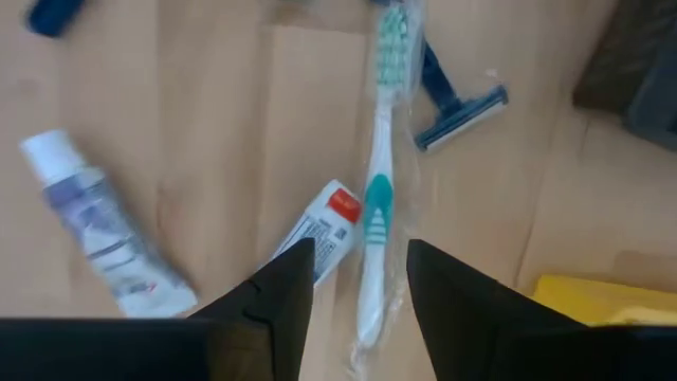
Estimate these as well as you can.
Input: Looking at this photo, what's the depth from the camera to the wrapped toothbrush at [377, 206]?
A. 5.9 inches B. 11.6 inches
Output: A
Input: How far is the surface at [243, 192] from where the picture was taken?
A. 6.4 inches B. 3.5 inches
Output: A
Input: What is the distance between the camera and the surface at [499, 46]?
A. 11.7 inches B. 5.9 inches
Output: B
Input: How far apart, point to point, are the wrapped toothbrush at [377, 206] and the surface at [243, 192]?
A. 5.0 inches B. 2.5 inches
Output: B
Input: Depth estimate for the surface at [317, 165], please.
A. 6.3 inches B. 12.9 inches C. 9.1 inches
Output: A
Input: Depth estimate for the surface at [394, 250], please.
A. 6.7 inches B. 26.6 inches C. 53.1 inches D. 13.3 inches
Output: A
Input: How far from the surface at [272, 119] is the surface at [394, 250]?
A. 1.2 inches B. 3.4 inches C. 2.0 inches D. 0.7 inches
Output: B
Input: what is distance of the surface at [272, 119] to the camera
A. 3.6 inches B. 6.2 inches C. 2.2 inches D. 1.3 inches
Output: B
